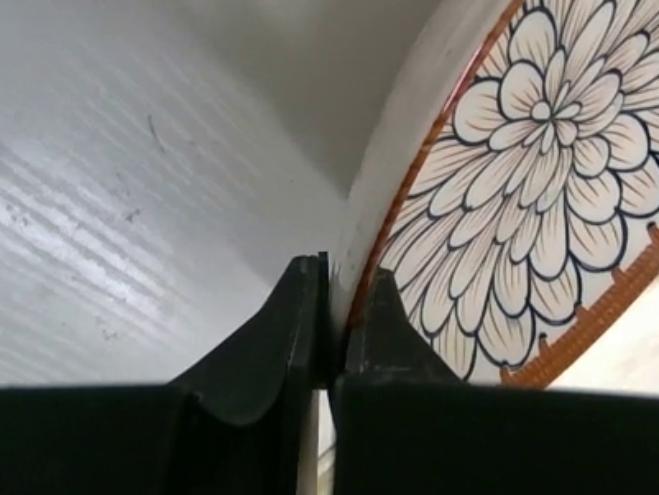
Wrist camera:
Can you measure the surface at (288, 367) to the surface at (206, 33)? 87 mm
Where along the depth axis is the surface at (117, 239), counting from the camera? 170 mm
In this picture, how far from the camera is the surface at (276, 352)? 94 mm
